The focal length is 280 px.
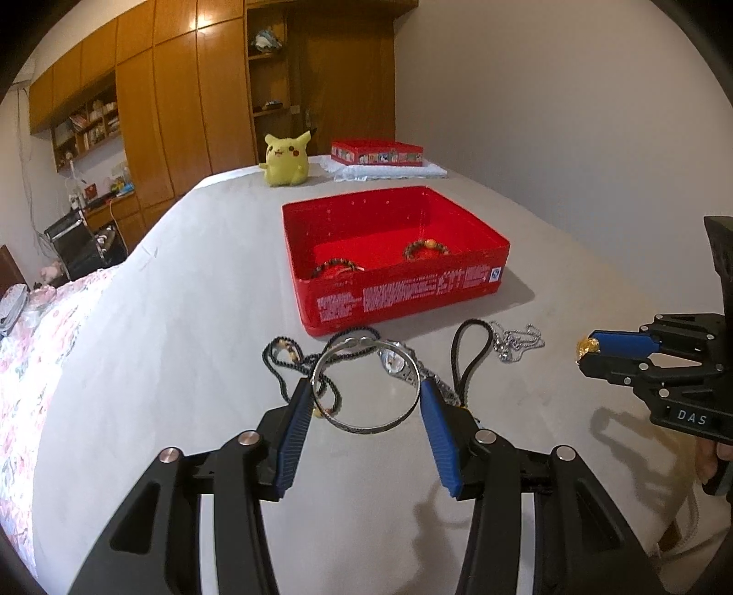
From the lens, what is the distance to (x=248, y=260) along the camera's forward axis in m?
0.403

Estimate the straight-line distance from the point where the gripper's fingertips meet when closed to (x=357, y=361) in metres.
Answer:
0.129

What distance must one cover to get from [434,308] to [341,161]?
0.721m

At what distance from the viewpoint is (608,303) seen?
0.313 metres

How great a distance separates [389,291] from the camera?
274 millimetres

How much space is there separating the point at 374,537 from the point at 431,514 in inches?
1.62

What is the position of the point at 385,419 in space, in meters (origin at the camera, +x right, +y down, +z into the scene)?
(0.015, 0.085, 0.212)

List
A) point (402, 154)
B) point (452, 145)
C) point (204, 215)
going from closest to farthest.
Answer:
point (204, 215) < point (402, 154) < point (452, 145)

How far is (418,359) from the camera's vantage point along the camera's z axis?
257mm

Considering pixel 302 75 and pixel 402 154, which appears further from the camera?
pixel 302 75

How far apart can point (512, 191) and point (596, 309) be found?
3.837ft

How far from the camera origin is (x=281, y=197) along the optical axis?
0.631 metres

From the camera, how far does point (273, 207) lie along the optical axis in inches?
22.82

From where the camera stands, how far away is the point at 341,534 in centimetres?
14.1

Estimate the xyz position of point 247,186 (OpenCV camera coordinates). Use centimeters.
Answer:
(-37.2, -39.3, 76.1)

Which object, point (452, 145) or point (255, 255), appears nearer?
point (255, 255)

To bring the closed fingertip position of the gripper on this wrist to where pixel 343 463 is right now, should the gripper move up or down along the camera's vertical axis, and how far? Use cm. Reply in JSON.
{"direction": "down", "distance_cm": 7.6}

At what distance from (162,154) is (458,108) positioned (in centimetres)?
218.0

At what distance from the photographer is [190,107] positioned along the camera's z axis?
135.2cm

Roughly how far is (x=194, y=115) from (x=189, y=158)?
0.358 metres

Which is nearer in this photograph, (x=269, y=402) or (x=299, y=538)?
(x=299, y=538)

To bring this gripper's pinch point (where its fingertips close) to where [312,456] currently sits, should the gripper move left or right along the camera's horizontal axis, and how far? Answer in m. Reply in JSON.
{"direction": "left", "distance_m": 0.040}

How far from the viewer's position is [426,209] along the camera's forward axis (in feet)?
1.522

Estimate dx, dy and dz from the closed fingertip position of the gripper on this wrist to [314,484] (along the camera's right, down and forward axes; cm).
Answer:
(-3.6, 8.8, 3.9)

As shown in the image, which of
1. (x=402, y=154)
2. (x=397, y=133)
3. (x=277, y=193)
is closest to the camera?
(x=277, y=193)

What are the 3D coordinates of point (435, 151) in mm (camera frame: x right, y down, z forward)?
(521, -1208, 1824)

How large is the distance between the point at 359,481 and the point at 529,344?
0.714 ft
